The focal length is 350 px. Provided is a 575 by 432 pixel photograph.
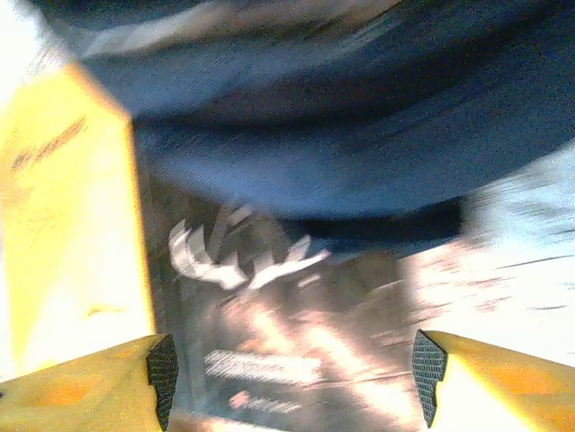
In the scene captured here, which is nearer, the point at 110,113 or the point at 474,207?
the point at 474,207

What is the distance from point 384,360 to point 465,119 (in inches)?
4.28

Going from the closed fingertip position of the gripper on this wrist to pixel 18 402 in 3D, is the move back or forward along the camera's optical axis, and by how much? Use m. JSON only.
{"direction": "back", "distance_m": 0.033}

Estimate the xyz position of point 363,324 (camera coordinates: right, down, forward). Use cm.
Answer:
(3.4, 5.0, 16.3)

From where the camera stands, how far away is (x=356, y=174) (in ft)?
0.483

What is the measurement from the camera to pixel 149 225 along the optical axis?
217 millimetres

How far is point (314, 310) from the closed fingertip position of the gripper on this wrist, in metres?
0.082

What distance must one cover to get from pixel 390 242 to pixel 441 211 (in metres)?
0.025

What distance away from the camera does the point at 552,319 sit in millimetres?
131

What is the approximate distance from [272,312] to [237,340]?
2.9cm

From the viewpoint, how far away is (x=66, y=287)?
0.845 feet

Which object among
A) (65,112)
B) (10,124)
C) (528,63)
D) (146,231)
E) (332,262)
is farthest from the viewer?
(10,124)

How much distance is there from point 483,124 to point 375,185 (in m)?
0.046

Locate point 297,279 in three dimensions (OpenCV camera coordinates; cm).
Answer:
(0.4, 3.2, 17.6)

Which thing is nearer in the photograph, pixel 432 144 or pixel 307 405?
pixel 432 144

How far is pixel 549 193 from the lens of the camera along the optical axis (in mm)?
130

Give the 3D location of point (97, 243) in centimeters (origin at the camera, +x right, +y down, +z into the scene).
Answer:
(-13.2, 1.9, 23.9)

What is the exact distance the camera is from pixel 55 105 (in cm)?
25.4

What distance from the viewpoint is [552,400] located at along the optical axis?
2.34 inches

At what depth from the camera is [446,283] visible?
147 millimetres

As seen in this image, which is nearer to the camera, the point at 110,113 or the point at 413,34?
the point at 413,34

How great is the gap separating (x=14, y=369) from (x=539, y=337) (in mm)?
357

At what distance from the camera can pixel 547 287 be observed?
0.432 ft

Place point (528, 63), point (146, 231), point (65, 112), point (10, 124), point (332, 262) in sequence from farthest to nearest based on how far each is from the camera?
point (10, 124) → point (65, 112) → point (146, 231) → point (332, 262) → point (528, 63)

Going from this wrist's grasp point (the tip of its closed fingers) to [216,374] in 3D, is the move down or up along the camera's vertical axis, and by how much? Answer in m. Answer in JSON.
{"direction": "down", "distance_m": 0.056}

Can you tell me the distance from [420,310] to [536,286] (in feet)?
0.146

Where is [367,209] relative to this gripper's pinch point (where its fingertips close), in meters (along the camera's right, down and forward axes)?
(0.032, -0.038, 0.057)
